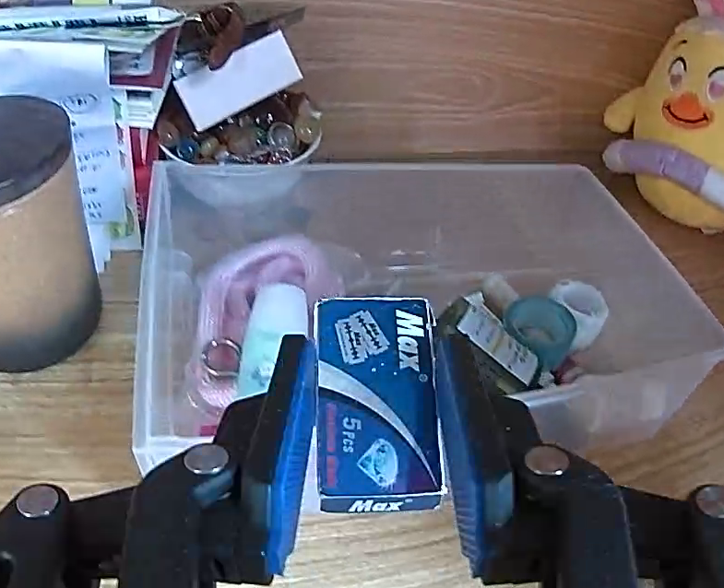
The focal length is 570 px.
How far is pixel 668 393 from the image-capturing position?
240 millimetres

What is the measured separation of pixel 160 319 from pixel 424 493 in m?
0.14

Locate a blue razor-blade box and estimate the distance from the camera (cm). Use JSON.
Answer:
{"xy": [376, 402], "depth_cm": 12.0}

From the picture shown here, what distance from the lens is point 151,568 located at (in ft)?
0.20

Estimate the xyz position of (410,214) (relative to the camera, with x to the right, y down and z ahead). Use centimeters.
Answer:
(2.8, -4.6, 32.5)

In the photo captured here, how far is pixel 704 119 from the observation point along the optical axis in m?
0.36

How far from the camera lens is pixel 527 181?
32.7 cm

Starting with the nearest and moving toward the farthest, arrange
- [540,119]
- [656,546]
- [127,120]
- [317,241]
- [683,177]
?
[656,546], [127,120], [317,241], [683,177], [540,119]

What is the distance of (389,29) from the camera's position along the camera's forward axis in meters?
0.38

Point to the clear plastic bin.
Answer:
[645,262]

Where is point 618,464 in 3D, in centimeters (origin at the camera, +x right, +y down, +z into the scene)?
(13.1, 9.2, 26.4)

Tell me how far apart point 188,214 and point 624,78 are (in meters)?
0.41

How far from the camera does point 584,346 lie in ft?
1.01

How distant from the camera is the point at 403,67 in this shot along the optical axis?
40.7 cm

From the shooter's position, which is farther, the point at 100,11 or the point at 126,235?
the point at 126,235

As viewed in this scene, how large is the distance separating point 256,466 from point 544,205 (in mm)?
308

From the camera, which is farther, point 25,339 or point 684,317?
point 684,317

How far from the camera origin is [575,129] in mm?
490
